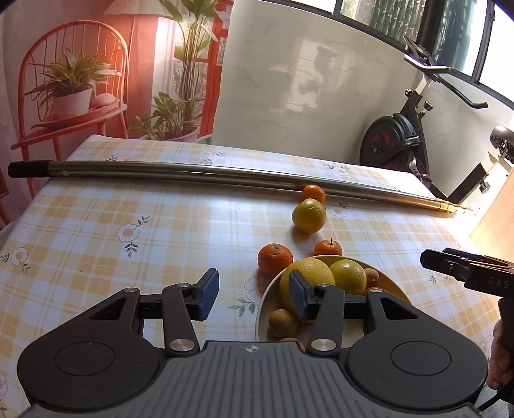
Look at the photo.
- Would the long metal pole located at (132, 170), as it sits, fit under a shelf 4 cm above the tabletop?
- Yes.
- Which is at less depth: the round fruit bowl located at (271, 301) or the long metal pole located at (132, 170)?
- The round fruit bowl.
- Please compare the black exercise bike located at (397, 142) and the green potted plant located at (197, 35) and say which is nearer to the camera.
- The green potted plant.
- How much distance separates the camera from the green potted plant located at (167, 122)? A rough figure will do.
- 94 cm.
